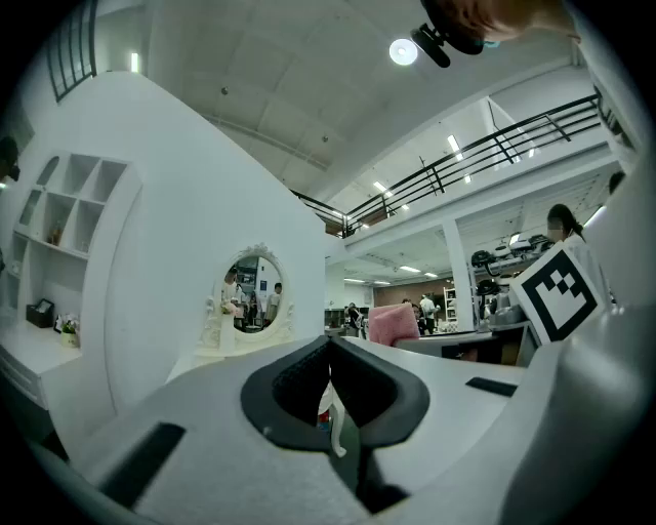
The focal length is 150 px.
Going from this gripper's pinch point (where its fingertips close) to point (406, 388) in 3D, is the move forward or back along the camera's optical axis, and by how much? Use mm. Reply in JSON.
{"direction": "back", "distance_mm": 62}

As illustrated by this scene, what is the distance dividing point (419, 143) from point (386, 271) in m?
3.851

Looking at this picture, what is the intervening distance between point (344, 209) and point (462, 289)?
13.785ft

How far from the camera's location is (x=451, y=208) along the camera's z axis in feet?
7.083

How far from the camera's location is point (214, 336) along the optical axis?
81.4 cm

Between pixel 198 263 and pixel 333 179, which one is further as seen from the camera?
pixel 333 179

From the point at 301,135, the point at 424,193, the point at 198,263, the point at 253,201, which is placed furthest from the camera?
the point at 301,135

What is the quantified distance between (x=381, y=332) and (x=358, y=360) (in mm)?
97

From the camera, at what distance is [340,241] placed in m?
4.342

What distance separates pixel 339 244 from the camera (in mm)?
4327

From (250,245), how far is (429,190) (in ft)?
11.315

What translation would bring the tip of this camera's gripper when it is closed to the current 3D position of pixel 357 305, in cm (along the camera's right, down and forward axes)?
(93.2, 137.5, 475.6)

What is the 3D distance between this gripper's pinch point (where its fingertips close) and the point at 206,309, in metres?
1.115

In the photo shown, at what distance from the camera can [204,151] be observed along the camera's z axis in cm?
99.2

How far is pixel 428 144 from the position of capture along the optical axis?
2892 millimetres

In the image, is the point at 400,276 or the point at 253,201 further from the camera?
the point at 400,276

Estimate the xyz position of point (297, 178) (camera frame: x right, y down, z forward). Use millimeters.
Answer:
(-1131, -3057, 5264)

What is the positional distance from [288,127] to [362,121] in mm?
2025

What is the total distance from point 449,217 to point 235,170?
310.1 centimetres

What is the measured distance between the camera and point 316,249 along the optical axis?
1.549 metres

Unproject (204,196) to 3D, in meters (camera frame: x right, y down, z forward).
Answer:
(-0.966, -0.508, 0.963)

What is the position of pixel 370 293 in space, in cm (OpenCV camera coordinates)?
(142.8, 110.2, 505.4)

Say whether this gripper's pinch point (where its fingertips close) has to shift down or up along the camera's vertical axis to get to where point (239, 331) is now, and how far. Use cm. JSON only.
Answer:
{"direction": "down", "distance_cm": 43.4}

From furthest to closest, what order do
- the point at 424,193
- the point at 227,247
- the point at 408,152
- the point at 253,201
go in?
1. the point at 408,152
2. the point at 424,193
3. the point at 253,201
4. the point at 227,247

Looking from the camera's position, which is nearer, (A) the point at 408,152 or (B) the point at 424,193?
(B) the point at 424,193

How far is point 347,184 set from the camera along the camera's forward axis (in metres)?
4.177

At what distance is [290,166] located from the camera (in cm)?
478.0
